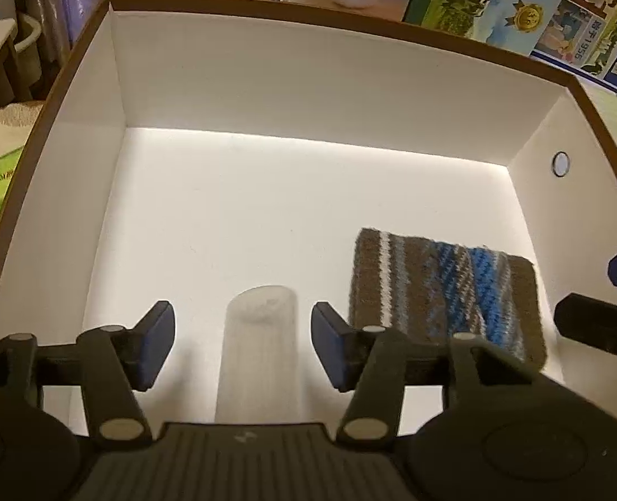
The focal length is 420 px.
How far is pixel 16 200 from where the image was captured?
4.96 inches

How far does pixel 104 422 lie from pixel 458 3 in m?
0.506

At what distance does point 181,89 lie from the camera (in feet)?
0.850

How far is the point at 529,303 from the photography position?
267 millimetres

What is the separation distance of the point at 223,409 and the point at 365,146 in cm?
22.4

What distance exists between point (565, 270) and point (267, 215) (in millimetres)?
236

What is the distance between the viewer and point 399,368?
87 millimetres

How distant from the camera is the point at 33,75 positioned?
1109 millimetres

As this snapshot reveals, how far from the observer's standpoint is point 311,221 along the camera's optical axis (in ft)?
0.936

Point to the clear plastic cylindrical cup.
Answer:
(257, 351)

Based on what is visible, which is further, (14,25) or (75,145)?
(14,25)

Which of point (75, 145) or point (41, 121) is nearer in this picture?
point (41, 121)

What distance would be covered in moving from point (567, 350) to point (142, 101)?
0.368m

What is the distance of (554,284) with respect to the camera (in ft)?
0.965

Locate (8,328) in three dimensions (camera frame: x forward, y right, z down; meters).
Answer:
(0.119, -0.105, 0.031)

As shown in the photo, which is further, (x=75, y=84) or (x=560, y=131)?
(x=560, y=131)

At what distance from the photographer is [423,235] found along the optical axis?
0.302m

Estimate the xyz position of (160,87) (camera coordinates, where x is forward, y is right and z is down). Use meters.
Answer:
(0.255, -0.099, -0.111)
